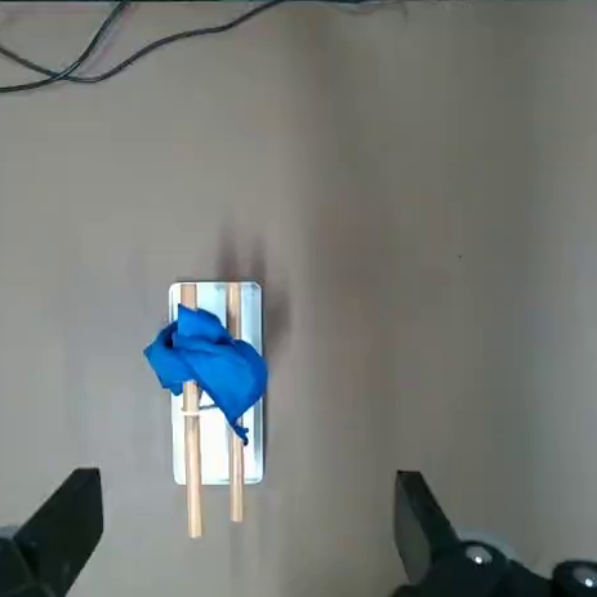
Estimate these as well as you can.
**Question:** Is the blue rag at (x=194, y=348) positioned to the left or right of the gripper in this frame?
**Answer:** Pretty sure it's left.

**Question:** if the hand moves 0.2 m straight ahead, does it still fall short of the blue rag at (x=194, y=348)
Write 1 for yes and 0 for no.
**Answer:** 1

